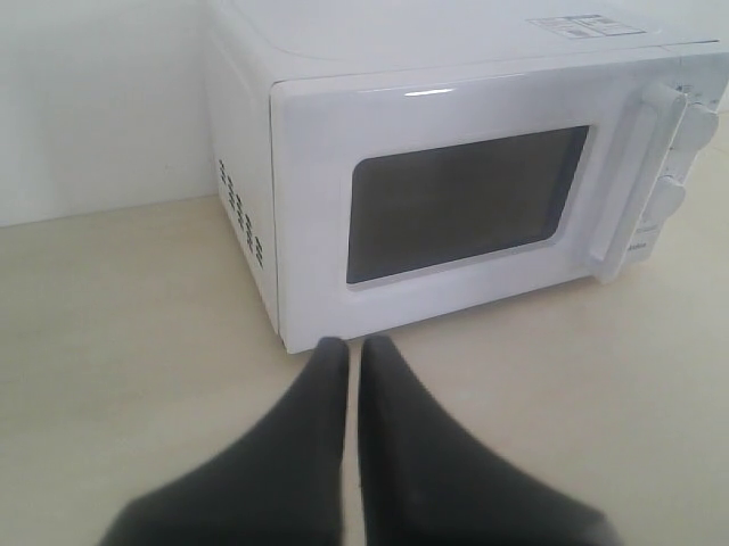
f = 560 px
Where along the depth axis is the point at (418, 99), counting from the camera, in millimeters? Estimated at 384 millimeters.
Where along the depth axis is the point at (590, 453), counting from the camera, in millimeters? Estimated at 448 millimeters.
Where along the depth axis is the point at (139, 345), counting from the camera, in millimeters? Estimated at 519 millimeters.
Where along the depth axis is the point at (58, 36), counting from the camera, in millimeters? Estimated at 549 millimeters.
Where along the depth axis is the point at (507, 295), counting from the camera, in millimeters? Estimated at 569 millimeters.
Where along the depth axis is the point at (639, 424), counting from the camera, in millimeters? Estimated at 473 millimeters.
